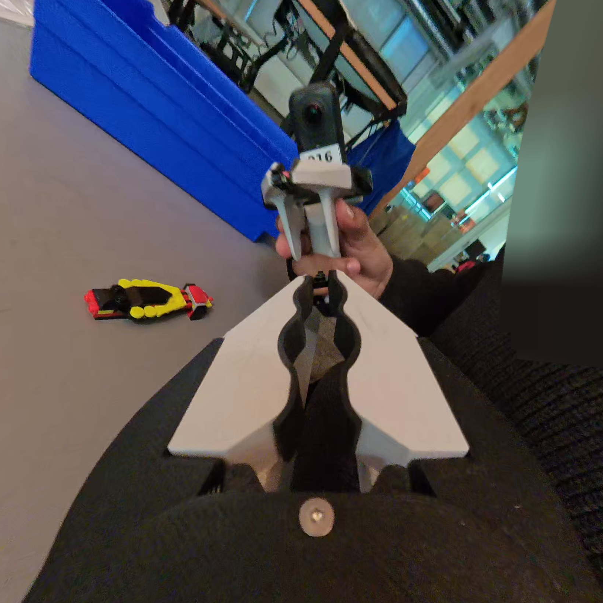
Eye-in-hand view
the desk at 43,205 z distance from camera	0.231 metres
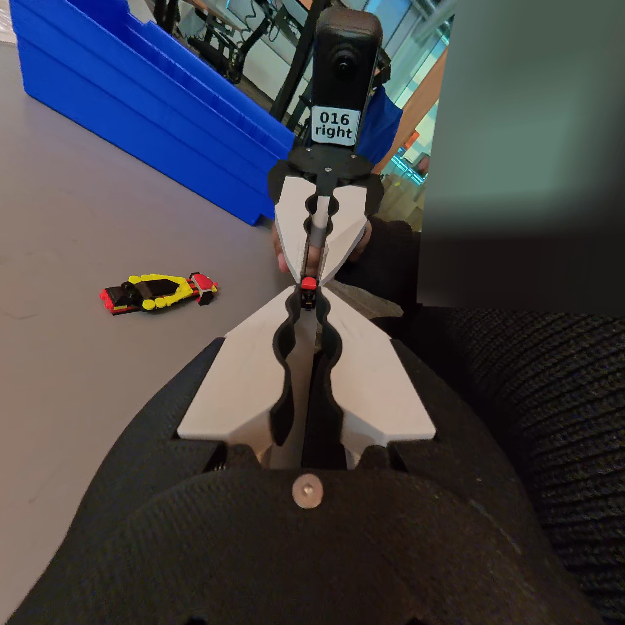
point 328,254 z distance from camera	0.155 metres
